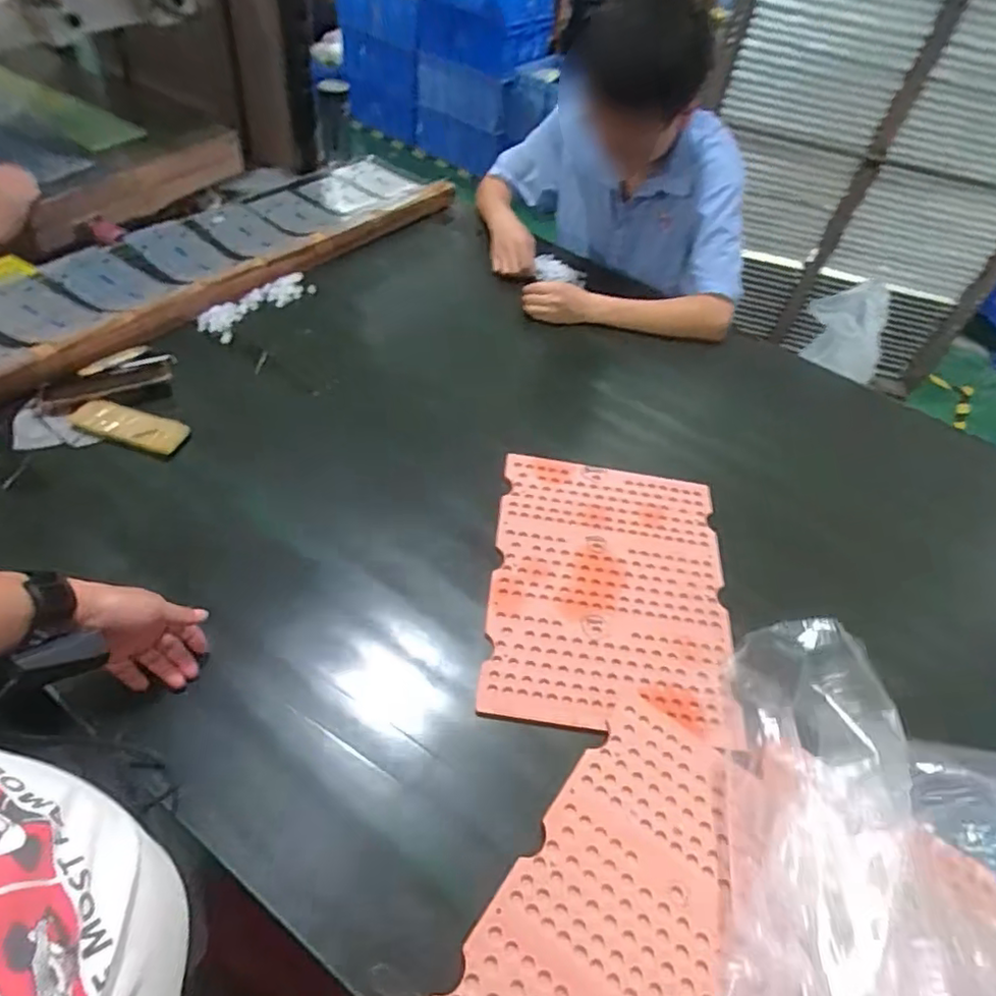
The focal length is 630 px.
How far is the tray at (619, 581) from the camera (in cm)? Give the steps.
Opposite edges: (630, 472), (597, 731)
Real size: about 32.5 cm
Size in pixels = sqrt((630 - 597)^2 + (731 - 472)^2) = 261 px
Distance = focal length * real size / size in pixels = 630 * 32.5 / 261 = 78.4 cm
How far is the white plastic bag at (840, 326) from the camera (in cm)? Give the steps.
Opposite edges: (876, 279), (853, 382)
Real size: about 20.5 cm
Size in pixels = sqrt((876 - 853)^2 + (382 - 279)^2) = 106 px
Distance = focal length * real size / size in pixels = 630 * 20.5 / 106 = 121.8 cm
